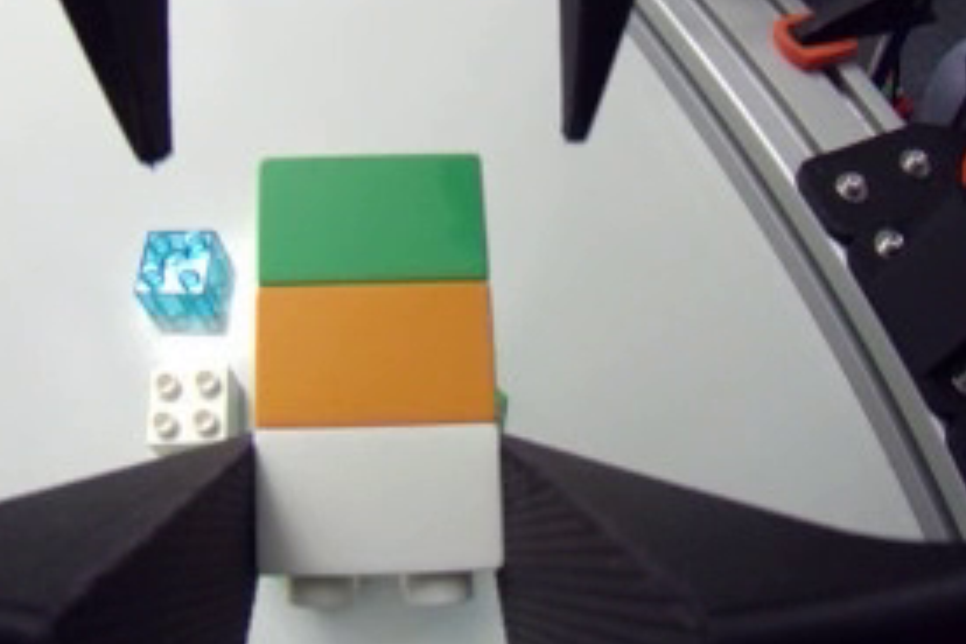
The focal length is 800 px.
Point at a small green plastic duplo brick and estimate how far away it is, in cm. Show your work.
Location: (376, 218)
Edge pixels: (259, 222), (483, 217)
Span in pixels = √((483 - 259)² + (222 - 217)²) = 224 px
Actual span ≈ 3.0 cm
Distance = focal length · actual span / span in pixels = 800 · 3.0 / 224 = 10.7 cm
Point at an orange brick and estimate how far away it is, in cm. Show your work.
Location: (376, 351)
Edge pixels: (257, 355), (491, 355)
Span in pixels = 491 - 257 = 234 px
Actual span ≈ 3.0 cm
Distance = focal length · actual span / span in pixels = 800 · 3.0 / 234 = 10.3 cm
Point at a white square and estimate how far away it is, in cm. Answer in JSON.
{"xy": [376, 495], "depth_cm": 9.6}
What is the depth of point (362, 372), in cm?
10.1
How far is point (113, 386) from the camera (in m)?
0.315
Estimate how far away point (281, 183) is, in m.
0.109
